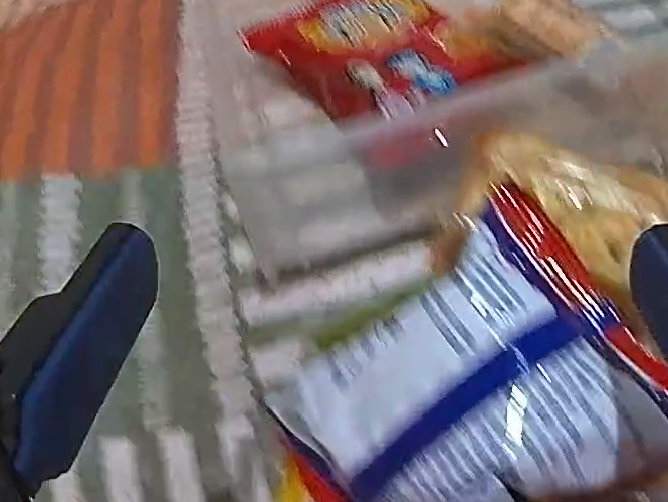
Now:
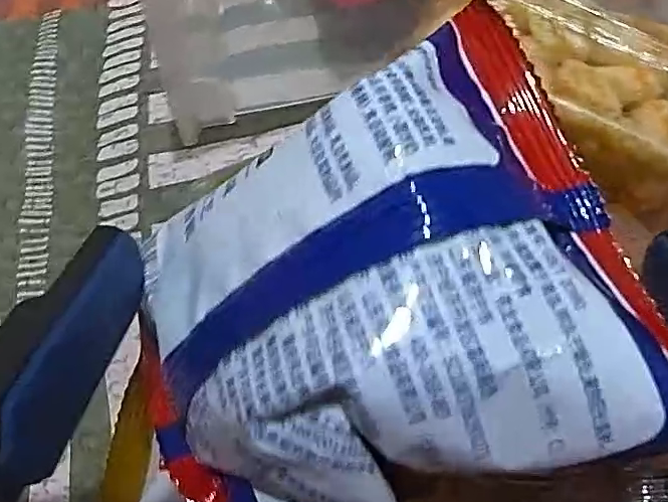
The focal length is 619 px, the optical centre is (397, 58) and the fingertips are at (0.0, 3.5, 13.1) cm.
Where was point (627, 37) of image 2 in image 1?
[614, 193]
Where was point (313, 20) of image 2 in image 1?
[358, 166]
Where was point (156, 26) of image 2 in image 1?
[230, 177]
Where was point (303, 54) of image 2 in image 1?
[356, 200]
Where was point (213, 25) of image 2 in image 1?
[278, 175]
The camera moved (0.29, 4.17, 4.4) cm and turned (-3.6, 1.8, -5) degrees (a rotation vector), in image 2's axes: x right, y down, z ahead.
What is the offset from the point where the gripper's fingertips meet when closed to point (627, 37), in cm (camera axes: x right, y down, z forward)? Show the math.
Match in image 1: (614, 193)
Lens distortion: too large to triangulate
Estimated depth ≈ 14.7 cm
Right of the camera ≈ 5.7 cm
Down from the camera ≈ -0.5 cm
Offset = (right, down, depth) - fingertips = (5.7, -0.5, 14.7) - (0.0, 3.5, 13.1) = (5.7, -4.0, 1.6) cm
Would the fingertips close on that exact spot? no
